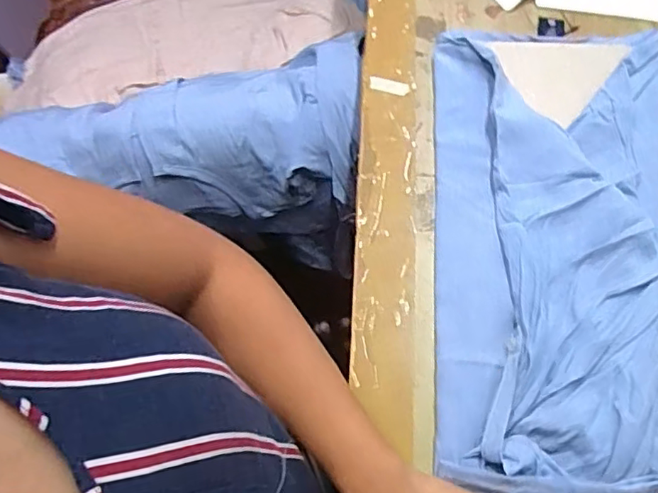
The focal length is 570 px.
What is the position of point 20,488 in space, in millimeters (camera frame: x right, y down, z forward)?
(-97, 78, 190)

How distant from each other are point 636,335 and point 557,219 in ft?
0.35

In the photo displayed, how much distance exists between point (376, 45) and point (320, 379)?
321 mm

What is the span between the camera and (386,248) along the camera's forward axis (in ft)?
1.52

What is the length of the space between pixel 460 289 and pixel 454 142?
0.13 metres

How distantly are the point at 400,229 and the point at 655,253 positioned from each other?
0.20 metres

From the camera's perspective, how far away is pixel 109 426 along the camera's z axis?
0.690 ft

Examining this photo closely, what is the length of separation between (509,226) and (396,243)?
0.303 feet

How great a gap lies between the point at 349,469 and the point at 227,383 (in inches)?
5.43

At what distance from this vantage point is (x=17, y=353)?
0.652 feet

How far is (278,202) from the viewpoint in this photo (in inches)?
25.43

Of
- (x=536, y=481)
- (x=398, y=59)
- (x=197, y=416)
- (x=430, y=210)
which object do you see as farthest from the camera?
(x=398, y=59)

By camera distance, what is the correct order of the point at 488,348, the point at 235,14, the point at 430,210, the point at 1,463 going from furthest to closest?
1. the point at 235,14
2. the point at 430,210
3. the point at 488,348
4. the point at 1,463

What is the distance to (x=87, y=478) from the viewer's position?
0.663 ft

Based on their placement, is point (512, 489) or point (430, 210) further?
point (430, 210)

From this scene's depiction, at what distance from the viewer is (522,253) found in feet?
1.38

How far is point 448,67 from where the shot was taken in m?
0.50

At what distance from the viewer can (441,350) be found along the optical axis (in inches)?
16.28

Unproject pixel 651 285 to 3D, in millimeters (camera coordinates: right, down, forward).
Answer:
(245, 30, 401)

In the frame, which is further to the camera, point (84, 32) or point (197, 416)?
point (84, 32)

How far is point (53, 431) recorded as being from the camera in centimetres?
19.9

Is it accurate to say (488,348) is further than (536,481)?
Yes

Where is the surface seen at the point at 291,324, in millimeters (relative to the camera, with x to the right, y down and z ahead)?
(-22, 53, 376)
